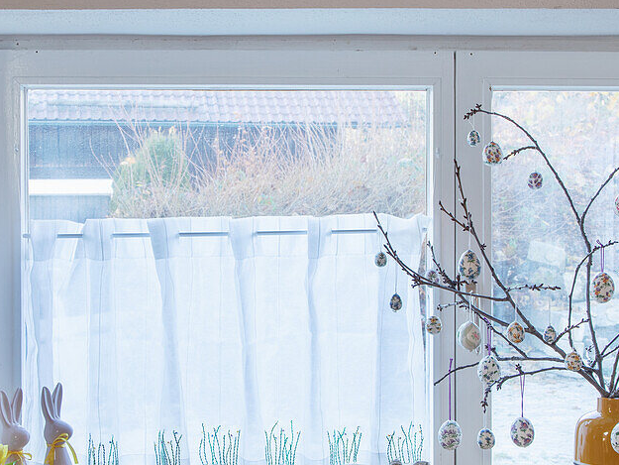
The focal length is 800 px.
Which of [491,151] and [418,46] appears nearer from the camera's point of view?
[491,151]

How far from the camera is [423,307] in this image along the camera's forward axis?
5.70 feet

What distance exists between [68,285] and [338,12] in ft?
2.57

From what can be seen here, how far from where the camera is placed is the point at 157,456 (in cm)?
166

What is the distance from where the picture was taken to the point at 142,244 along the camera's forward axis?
1682mm

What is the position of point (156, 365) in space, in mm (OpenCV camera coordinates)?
(-325, 283, 1674)

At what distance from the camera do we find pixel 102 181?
1.70 metres

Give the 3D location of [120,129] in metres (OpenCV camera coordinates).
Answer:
(-0.41, -0.22, 1.71)

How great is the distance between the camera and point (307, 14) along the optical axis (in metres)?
1.52

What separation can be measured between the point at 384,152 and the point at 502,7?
0.38m

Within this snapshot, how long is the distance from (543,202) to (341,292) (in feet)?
1.56

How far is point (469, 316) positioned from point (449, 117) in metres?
0.43

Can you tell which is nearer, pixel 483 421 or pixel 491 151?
pixel 491 151

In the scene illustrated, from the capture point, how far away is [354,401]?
1701 mm

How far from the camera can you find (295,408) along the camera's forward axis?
1696 mm

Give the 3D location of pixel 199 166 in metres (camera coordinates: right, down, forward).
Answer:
(-0.24, -0.14, 1.71)

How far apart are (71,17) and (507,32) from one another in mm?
882

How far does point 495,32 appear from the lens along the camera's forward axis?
1722 mm

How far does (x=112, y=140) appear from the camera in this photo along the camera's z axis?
67.1 inches

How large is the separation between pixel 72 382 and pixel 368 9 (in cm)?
97
